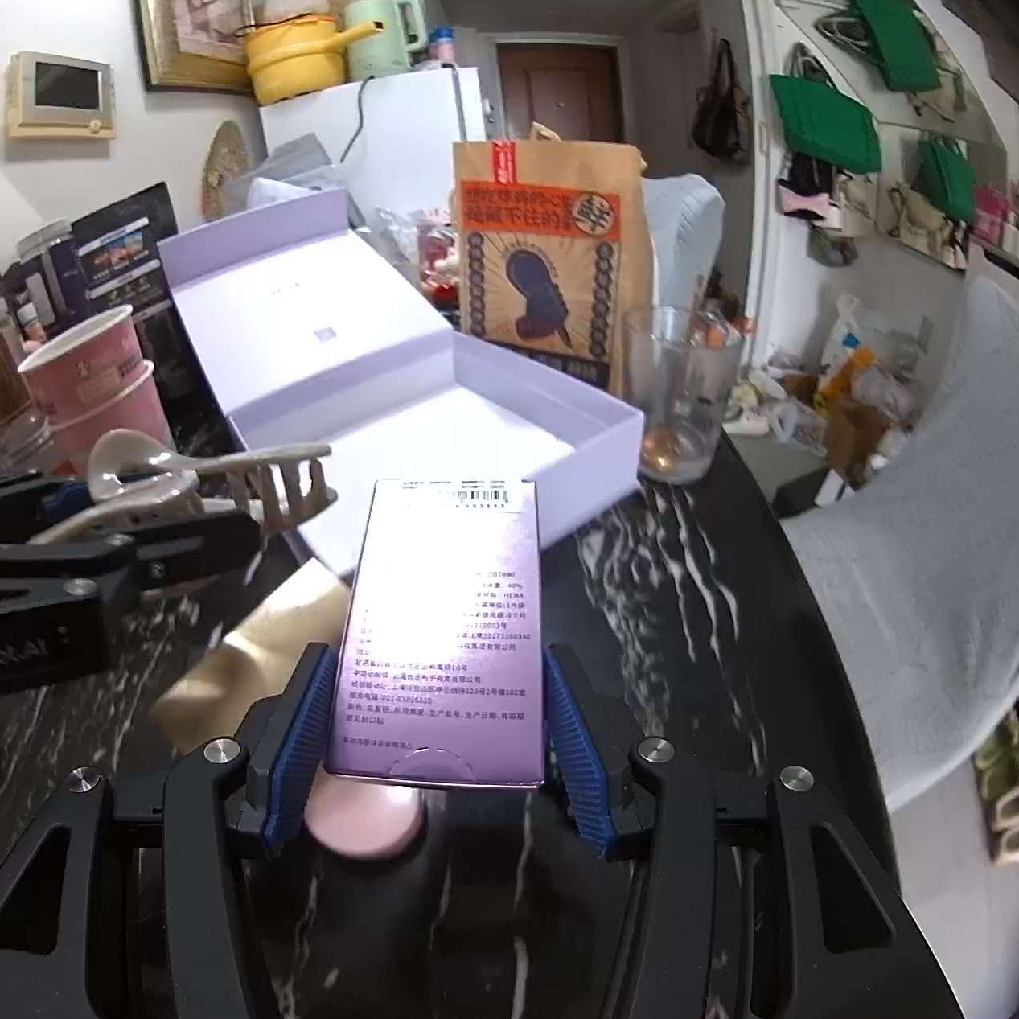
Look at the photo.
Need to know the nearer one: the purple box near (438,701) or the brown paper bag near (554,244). It's the purple box.
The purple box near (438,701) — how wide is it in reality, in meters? Around 0.05 m across.
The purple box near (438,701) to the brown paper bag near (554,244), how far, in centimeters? The distance is about 36 cm.
